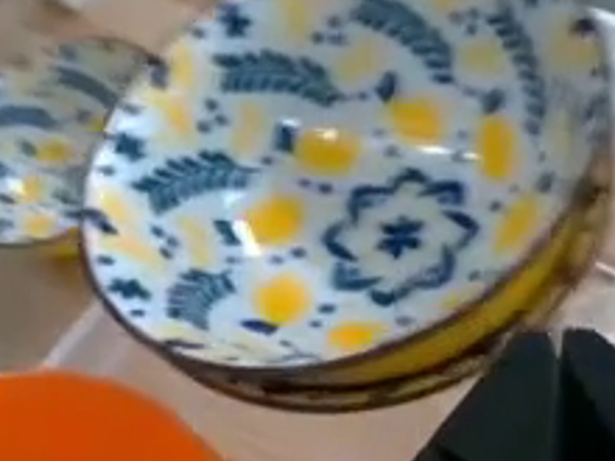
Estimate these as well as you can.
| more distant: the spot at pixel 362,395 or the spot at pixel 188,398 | The spot at pixel 188,398. |
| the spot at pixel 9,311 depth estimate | 48cm. |
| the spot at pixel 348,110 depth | 24cm. |
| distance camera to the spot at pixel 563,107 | 21cm. |
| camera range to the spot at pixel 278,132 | 24cm. |
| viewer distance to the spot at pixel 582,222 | 19cm. |
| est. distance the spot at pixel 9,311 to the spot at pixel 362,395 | 33cm. |
